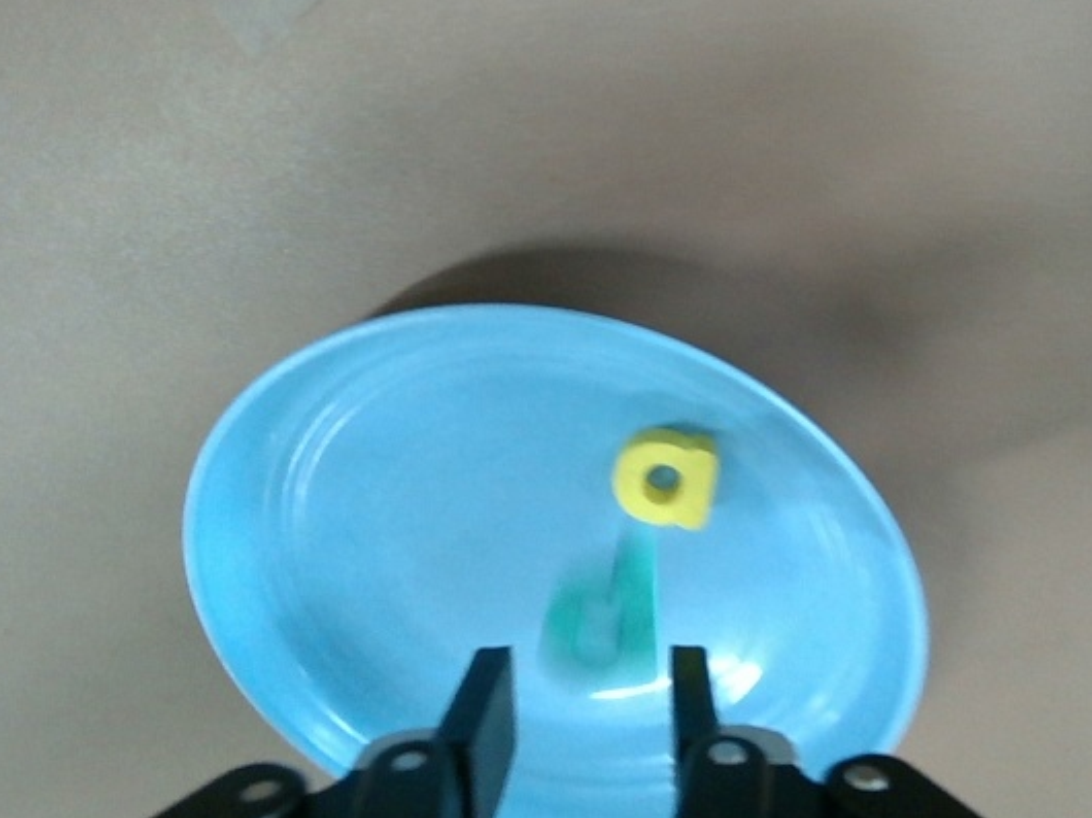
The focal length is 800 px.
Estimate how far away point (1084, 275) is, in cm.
17.3
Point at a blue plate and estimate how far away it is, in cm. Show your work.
Pixel: (398, 499)
Endpoints: (216, 425), (898, 736)
Size in pixels = √((898 - 216)² + (736 - 425)²) = 750 px
Physical size ≈ 19.1 cm
Depth = focal length × physical size / size in pixels = 800 × 19.1 / 750 = 20.4 cm
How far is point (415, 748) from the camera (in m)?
0.119
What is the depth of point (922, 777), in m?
0.109
